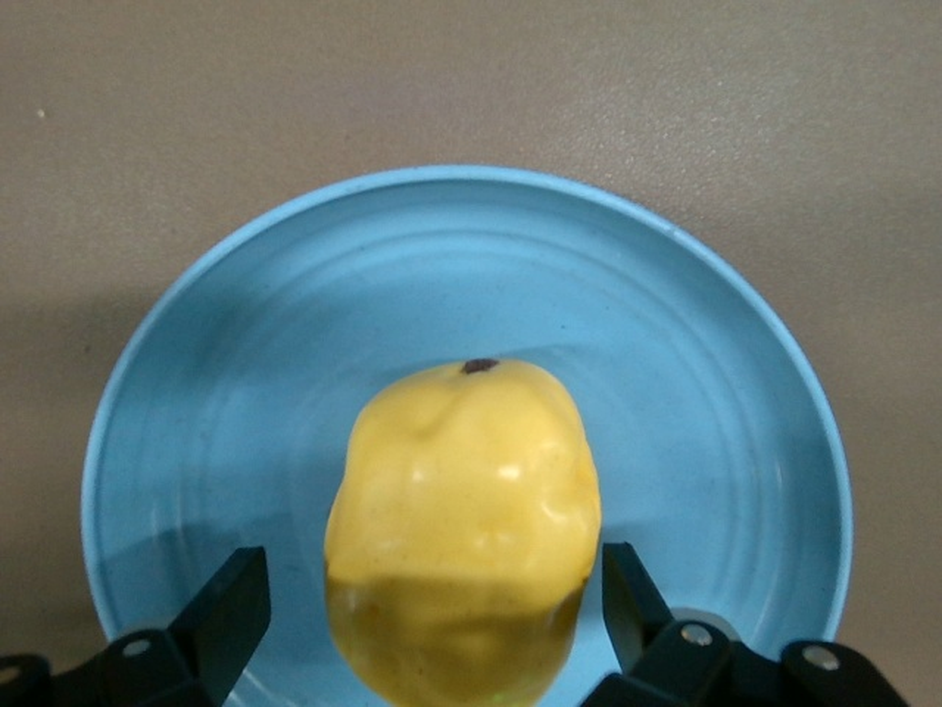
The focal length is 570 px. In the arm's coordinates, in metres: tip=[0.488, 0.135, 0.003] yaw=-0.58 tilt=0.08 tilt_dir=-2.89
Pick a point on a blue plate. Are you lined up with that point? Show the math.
Blue plate: at (377, 279)
Going straight down, the gripper lands at: (436, 563)
Gap right in the picture ≈ -0.013 m
Gap up in the picture ≈ 0.081 m
Picture right, in the arm's axes = (cos(yaw), sin(yaw)) = (cos(-0.58), sin(-0.58)) = (0.836, -0.548)
Picture up, in the arm's axes = (-sin(yaw), cos(yaw)) = (0.548, 0.836)
Move = gap right · picture right + gap up · picture up = -0.013 · (0.836, -0.548) + 0.081 · (0.548, 0.836) = (0.034, 0.075) m
Goal = tip + move = (0.488, 0.135) + (0.034, 0.075) = (0.522, 0.210) m
Distance to move = √(0.034² + 0.075²) = 0.082 m
Lined up (within 0.02 m)? 0.082 ≥ 0.02, so no
